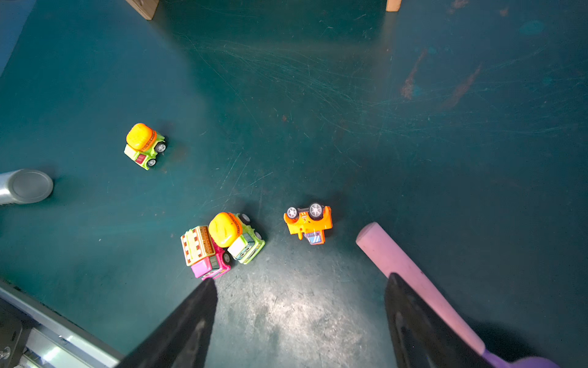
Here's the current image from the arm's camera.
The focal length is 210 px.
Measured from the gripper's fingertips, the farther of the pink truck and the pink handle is the pink truck.
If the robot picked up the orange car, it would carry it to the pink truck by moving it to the left in the frame.
